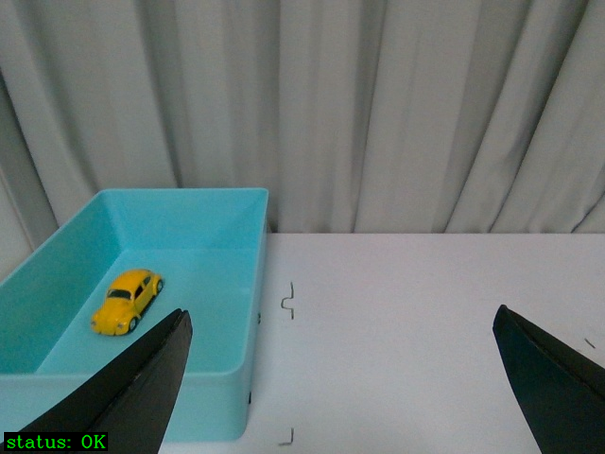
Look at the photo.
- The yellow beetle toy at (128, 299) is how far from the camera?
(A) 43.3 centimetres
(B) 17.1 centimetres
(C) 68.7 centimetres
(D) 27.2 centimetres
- A
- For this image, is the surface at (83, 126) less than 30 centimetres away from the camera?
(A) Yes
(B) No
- B
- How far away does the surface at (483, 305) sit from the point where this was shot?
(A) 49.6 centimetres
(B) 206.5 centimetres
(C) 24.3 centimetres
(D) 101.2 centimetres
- A
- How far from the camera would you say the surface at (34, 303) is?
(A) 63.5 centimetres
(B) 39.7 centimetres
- B
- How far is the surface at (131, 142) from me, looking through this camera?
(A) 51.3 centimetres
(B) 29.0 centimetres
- A
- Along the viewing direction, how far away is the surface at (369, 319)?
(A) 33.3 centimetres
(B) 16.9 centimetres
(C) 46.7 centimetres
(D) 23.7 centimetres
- C
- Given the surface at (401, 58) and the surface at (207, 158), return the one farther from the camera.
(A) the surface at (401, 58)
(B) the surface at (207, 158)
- B
